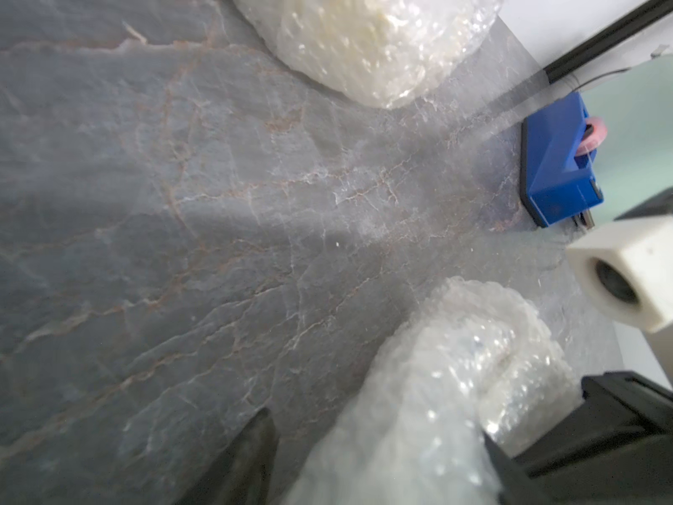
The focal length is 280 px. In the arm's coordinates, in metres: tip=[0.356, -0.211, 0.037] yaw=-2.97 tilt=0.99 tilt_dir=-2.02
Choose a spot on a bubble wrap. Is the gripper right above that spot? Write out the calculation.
Bubble wrap: pixel (381, 49)
Where the gripper would land: (312, 400)
Gap right in the picture ≈ -0.014 m (measured in the arm's xy plane; from this camera angle, the point appears right of the landing spot)
Gap up in the picture ≈ 0.112 m
Picture right, in the arm's axes = (cos(yaw), sin(yaw)) = (cos(-2.97), sin(-2.97)) = (-0.985, -0.171)
Picture up, in the arm's axes = (-sin(yaw), cos(yaw)) = (0.171, -0.985)
Move = gap right × picture right + gap up × picture up = -0.014 × (-0.985, -0.171) + 0.112 × (0.171, -0.985) = (0.033, -0.108) m
New position = tip + move = (0.356, -0.211) + (0.033, -0.108) = (0.389, -0.319) m
Length of the move = √(0.033² + (-0.108)²) = 0.113 m
Lined up (within 0.02 m)? 0.113 ≥ 0.02, so no
